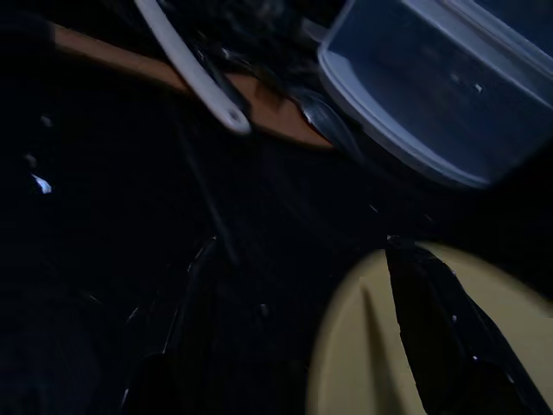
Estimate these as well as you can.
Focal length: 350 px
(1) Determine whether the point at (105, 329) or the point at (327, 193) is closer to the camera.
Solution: The point at (105, 329).
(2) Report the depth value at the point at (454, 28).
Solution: 9 inches.
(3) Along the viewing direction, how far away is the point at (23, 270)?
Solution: 4 inches.
